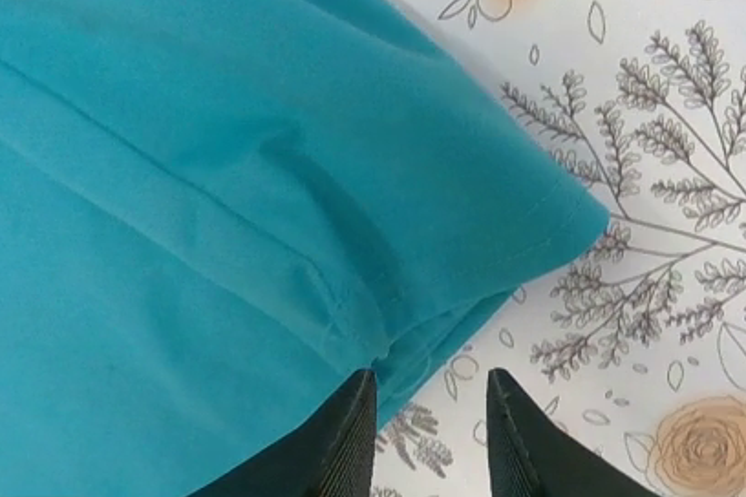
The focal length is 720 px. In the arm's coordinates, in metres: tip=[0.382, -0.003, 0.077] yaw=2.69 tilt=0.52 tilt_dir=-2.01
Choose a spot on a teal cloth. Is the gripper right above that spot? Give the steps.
Teal cloth: at (172, 183)
Going straight down, the gripper lands at: (433, 296)
Gap right in the image ~ -0.069 m
Gap up in the image ~ 0.031 m
Image right, in the arm's axes = (cos(yaw), sin(yaw)) = (cos(2.69), sin(2.69)) = (-0.900, 0.436)
Image up, in the arm's axes = (-sin(yaw), cos(yaw)) = (-0.436, -0.900)
Move = gap right * image right + gap up * image up = -0.069 * (-0.900, 0.436) + 0.031 * (-0.436, -0.900) = (0.049, -0.058) m
Goal = tip + move = (0.382, -0.003) + (0.049, -0.058) = (0.431, -0.061) m
Length of the move = sqrt(0.049**2 + (-0.058)**2) = 0.076 m
Lined up (within 0.02 m)? 0.076 >= 0.02, so no
